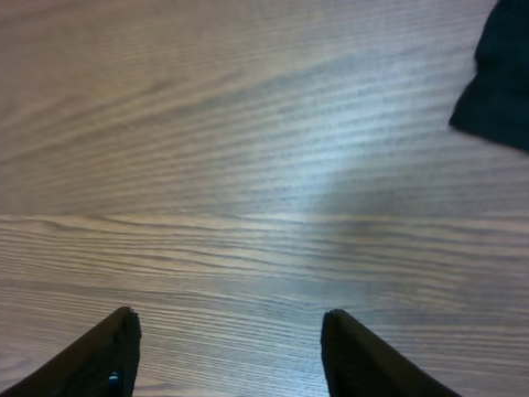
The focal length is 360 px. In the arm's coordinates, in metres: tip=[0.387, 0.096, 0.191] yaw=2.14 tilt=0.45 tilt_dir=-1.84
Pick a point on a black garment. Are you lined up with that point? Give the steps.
Black garment: pixel (520, 108)
Going straight down, the gripper lands at: (307, 217)
Offset right in the picture ≈ 0.134 m
Offset up in the picture ≈ 0.081 m
Picture right, in the arm's axes = (cos(yaw), sin(yaw)) = (cos(2.14), sin(2.14)) = (-0.539, 0.842)
Picture up, in the arm's axes = (-sin(yaw), cos(yaw)) = (-0.842, -0.539)
Move = offset right × picture right + offset up × picture up = 0.134 × (-0.539, 0.842) + 0.081 × (-0.842, -0.539) = (-0.140, 0.069) m
New position = tip + move = (0.387, 0.096) + (-0.140, 0.069) = (0.247, 0.165) m
Length of the move = √((-0.140)² + 0.069²) = 0.156 m
Lined up (within 0.02 m)? 0.156 ≥ 0.02, so no
